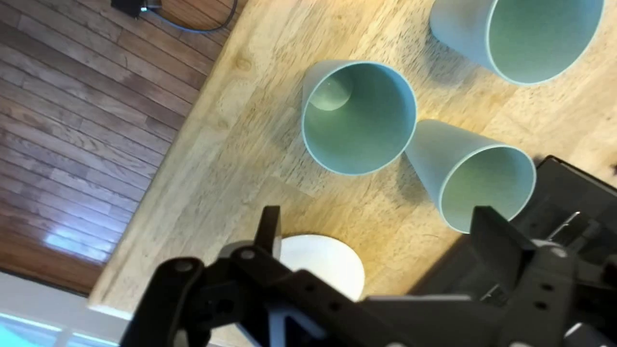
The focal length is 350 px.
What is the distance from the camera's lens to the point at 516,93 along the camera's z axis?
16.25 inches

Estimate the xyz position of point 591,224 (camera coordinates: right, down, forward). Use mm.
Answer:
(318, 55, 402)

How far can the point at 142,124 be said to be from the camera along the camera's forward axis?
1277 millimetres

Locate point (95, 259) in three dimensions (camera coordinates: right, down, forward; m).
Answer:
(-0.923, 0.358, 1.513)

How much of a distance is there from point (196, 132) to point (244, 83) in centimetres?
7.5

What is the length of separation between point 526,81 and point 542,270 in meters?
0.22

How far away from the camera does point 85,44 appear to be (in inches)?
44.52

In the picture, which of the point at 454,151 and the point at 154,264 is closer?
the point at 454,151

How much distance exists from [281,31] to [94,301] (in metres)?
0.41

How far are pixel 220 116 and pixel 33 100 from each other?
1176 mm

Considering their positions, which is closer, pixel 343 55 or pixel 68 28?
pixel 343 55

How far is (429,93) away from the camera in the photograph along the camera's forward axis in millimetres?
397

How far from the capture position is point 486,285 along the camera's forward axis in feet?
1.50

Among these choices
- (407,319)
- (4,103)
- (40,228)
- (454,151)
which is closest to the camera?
(407,319)

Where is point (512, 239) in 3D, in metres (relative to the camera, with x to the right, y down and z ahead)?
(0.073, 0.023, 0.128)

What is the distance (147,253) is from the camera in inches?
17.25

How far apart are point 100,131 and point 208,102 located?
1.11 m

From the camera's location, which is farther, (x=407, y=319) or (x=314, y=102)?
(x=314, y=102)

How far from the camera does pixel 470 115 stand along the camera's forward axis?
1.369 ft

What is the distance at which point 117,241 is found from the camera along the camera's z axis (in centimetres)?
148.8

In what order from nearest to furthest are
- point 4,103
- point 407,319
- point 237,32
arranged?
point 407,319
point 237,32
point 4,103

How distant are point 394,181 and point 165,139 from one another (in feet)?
3.59

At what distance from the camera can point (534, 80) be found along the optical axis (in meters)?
0.27
